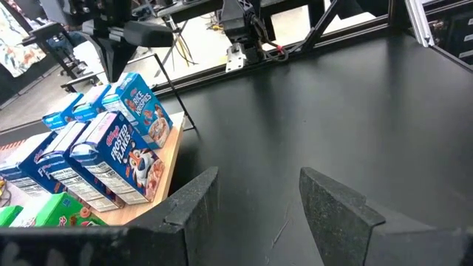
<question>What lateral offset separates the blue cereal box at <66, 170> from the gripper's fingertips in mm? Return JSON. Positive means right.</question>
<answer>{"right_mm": -222}</answer>
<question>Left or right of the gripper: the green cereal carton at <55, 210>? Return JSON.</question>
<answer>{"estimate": "left"}</answer>
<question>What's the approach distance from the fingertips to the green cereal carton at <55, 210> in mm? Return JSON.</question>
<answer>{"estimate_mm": 77}</answer>
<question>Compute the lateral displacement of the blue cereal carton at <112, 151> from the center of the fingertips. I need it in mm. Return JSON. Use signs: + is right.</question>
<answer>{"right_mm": -163}</answer>
